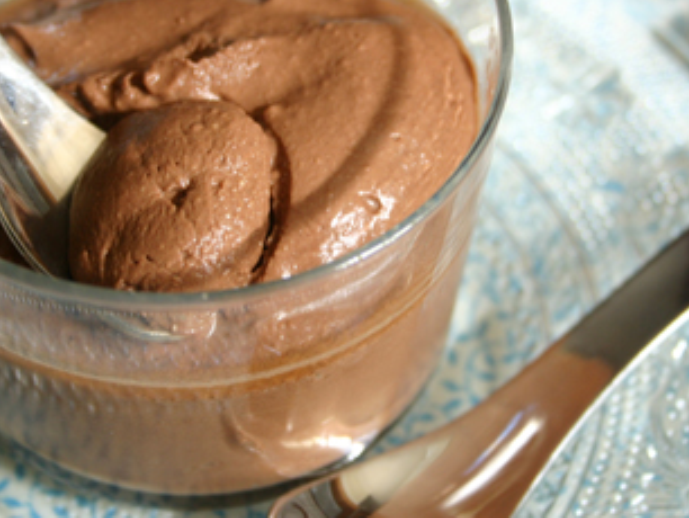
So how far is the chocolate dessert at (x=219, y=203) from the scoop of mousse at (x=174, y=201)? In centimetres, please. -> Around 0.6 cm, point to point.
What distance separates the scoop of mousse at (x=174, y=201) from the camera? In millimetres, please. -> About 187 mm from the camera.
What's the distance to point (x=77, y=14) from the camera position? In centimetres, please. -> Around 21.4 cm.
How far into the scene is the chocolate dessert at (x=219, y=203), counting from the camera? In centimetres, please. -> Around 18.7 cm.
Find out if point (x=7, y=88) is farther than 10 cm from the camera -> Yes
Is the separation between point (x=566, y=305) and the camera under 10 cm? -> No
